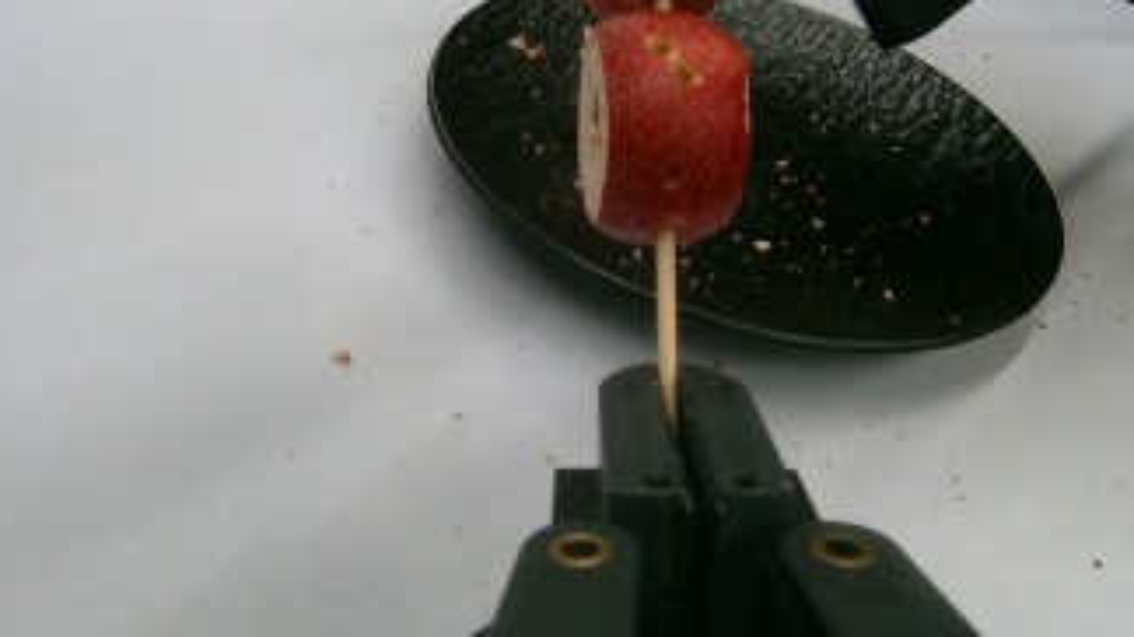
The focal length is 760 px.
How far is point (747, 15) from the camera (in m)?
0.31
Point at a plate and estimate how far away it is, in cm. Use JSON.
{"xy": [890, 243], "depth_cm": 23.7}
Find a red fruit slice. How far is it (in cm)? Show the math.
Position in the image: (663, 92)
Opposite edges: (665, 15), (665, 229)
Apparent size = 229 - 15 = 214 px
Physical size ≈ 2.5 cm
Depth = focal length · physical size / apparent size = 760 · 2.5 / 214 = 8.9 cm
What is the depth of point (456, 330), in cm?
19.6
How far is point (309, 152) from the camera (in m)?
0.23
